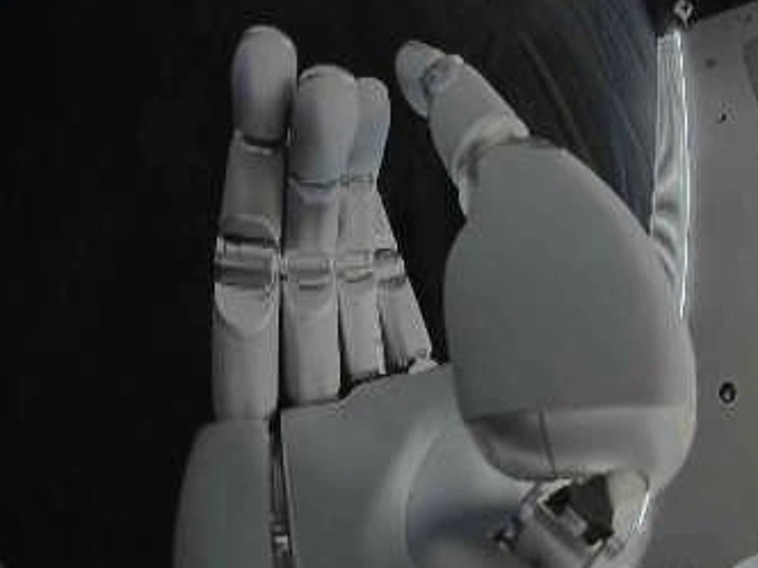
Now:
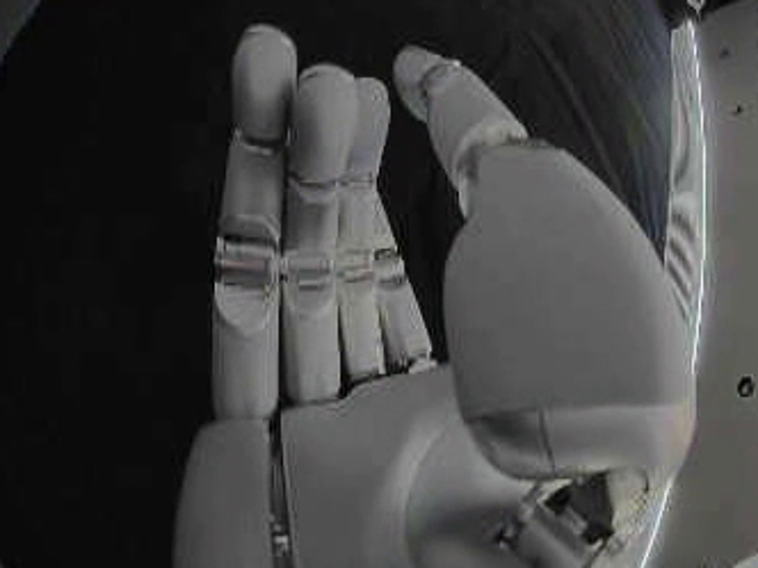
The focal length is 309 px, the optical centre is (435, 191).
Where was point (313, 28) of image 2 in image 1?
[293, 16]
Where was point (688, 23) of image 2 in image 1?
[674, 32]
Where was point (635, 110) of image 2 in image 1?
[620, 114]
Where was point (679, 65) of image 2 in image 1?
[664, 71]
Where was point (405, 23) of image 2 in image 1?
[394, 18]
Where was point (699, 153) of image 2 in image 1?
[683, 159]
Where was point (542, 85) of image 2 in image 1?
[526, 84]
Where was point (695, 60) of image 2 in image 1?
[680, 68]
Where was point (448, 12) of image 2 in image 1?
[432, 6]
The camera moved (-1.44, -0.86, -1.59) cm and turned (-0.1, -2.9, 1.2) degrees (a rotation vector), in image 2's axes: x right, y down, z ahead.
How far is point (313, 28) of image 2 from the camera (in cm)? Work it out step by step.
In image 1: (293, 16)
Lens distortion: too large to triangulate
Depth: about 59.6 cm
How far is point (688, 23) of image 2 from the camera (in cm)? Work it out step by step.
In image 1: (674, 32)
Lens distortion: too large to triangulate
Depth: about 215.1 cm
